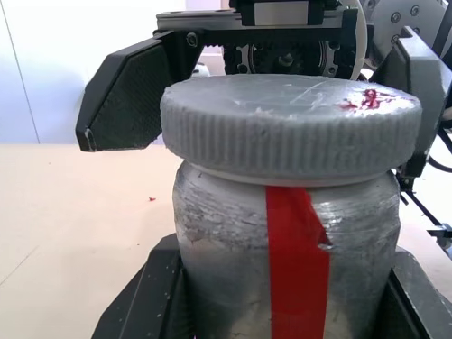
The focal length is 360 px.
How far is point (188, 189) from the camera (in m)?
0.07
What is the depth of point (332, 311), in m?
0.07
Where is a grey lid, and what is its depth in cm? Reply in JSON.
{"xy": [269, 126], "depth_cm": 5.4}
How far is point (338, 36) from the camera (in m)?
0.12
